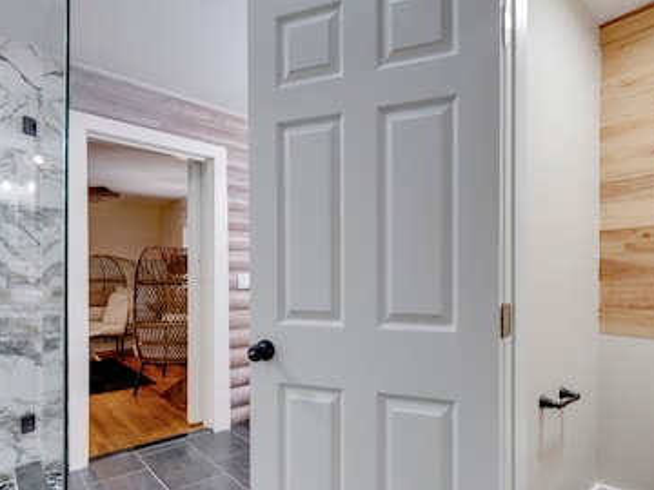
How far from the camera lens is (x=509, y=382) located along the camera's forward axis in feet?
3.29

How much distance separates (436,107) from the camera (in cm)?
109

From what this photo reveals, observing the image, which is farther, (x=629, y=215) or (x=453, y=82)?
(x=629, y=215)

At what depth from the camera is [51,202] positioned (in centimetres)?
249

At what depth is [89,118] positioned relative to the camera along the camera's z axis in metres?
2.75

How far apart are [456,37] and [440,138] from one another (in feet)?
0.81

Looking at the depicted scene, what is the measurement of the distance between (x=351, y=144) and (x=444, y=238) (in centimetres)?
36

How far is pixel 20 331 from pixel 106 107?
4.37 ft

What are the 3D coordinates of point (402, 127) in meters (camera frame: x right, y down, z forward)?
(0.21, -0.30, 1.13)

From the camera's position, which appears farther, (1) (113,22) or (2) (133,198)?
(2) (133,198)

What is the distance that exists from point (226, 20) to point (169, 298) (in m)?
2.82

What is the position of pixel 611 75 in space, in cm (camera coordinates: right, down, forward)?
(133, -79, 191)

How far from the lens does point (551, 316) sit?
59.9 inches

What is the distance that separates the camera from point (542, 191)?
1.52 metres

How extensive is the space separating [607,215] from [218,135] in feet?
8.38

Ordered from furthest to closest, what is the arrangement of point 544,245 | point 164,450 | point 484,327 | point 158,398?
1. point 158,398
2. point 164,450
3. point 544,245
4. point 484,327

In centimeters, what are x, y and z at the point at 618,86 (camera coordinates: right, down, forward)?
(135, -73, 188)

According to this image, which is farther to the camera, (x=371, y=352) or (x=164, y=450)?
(x=164, y=450)

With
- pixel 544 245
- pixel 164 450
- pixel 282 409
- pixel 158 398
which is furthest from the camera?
pixel 158 398

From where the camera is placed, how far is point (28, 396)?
246 centimetres

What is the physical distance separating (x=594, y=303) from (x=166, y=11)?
7.93 ft

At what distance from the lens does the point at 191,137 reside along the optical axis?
10.3ft

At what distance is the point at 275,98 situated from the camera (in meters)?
1.32
